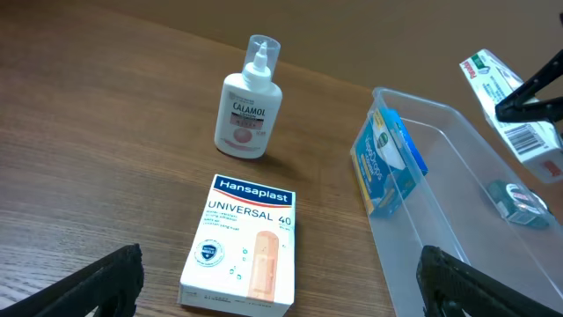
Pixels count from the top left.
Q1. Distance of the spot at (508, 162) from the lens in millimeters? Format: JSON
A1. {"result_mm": 545}

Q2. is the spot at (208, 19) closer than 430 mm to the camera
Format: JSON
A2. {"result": false}

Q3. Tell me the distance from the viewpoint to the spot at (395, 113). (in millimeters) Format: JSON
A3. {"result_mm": 353}

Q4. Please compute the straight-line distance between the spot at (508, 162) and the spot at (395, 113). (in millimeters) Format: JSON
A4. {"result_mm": 358}

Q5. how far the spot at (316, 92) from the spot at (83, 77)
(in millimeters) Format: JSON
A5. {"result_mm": 366}

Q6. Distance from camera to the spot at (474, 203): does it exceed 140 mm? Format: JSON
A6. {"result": true}

